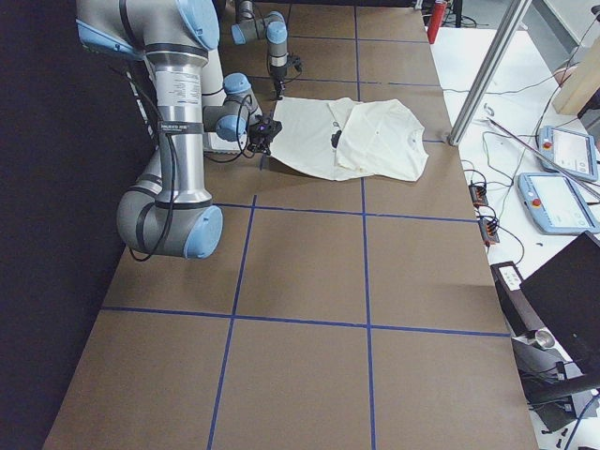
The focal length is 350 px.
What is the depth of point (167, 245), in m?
0.713
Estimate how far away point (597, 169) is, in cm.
148.2
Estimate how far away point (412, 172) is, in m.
1.339
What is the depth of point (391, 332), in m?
0.997
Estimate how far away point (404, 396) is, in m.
0.900
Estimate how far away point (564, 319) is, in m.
0.895
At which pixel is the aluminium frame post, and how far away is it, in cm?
(483, 82), 119.4 cm
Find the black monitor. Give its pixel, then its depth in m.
(565, 292), 0.863 m
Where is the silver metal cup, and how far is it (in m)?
(545, 340), 1.056 m
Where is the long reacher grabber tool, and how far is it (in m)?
(544, 156), 1.492 m
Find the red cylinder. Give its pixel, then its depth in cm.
(434, 24), 200.8 cm
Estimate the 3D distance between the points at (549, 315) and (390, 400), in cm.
49.4
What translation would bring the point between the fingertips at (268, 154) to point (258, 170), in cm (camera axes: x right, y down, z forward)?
-4.7, 4.8, 7.6
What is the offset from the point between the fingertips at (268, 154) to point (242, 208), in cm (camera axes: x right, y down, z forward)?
-9.2, 20.2, -3.1
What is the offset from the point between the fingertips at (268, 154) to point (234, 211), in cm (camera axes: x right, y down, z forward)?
-11.7, 21.2, -4.0
